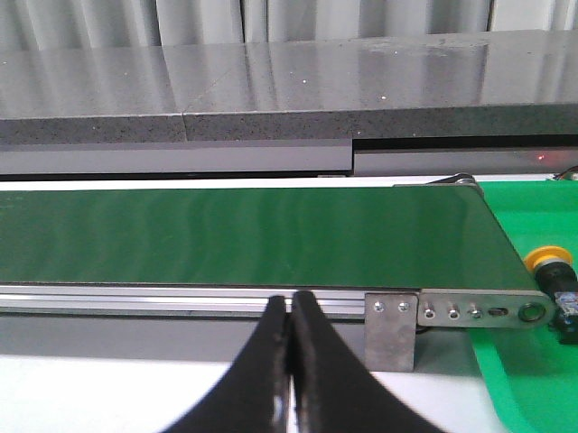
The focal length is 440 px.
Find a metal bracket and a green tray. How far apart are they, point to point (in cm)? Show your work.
Metal bracket: pixel (391, 329), depth ≈ 29.7 cm
Green tray: pixel (532, 380), depth ≈ 29.9 cm
Offset in the image plane ≈ 10.0 cm
Depth offset = 29.9 − 29.7 = 0.2 cm
Straight-line distance = √(offset in the image plane² + depth offset²) = √(10.0² + 0.2²) = 10.0 cm
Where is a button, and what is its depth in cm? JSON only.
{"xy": [553, 275], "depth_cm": 34.7}
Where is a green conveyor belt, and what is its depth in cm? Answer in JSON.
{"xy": [244, 234], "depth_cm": 35.6}
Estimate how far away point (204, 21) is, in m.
1.148
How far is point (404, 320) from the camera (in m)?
0.292
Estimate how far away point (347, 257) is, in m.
0.319
